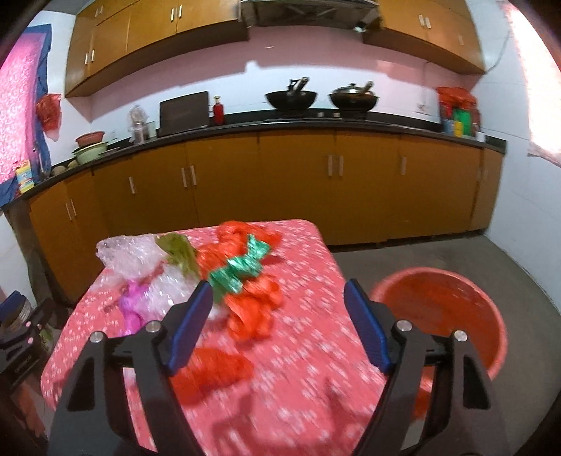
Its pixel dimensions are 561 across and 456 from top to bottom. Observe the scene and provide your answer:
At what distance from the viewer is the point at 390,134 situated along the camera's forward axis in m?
0.955

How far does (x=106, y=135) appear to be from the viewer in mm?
1382

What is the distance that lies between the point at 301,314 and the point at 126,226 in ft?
4.539

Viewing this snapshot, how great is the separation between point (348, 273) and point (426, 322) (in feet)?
2.456

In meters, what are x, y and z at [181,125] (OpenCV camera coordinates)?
(-0.731, -0.772, 1.351)

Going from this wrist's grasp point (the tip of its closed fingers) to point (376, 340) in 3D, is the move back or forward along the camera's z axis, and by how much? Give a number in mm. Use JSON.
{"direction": "back", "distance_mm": 58}

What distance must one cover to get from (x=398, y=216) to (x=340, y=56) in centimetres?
124.7

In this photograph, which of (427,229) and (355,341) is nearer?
(355,341)

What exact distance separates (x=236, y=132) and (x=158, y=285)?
86.8cm

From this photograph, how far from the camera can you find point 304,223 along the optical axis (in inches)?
22.15

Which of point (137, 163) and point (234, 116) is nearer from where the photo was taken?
point (137, 163)

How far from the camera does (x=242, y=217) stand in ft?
3.823

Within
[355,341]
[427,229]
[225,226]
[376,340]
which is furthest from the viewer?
[427,229]

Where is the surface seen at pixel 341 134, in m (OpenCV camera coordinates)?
(0.307, -0.473, 0.966)

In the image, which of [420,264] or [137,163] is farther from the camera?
[420,264]

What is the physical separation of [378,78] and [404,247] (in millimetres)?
1301

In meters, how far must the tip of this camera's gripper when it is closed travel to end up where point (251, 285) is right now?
0.157

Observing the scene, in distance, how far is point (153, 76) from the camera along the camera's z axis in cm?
120.4

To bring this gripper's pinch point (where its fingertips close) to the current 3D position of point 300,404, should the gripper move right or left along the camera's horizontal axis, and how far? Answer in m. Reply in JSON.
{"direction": "right", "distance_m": 0.022}

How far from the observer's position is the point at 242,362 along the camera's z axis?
0.211 m

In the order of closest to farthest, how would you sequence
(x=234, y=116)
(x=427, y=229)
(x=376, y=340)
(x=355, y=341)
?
(x=376, y=340) → (x=355, y=341) → (x=427, y=229) → (x=234, y=116)

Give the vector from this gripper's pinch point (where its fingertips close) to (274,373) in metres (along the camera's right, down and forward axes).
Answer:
(-0.008, 0.136, 0.089)

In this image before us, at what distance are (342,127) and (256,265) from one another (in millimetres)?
929

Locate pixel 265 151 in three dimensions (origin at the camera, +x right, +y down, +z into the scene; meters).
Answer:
(-0.066, -0.382, 1.006)

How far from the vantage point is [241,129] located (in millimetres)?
947

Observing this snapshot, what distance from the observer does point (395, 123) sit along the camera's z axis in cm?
139.2

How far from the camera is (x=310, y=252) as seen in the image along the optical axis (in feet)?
1.460
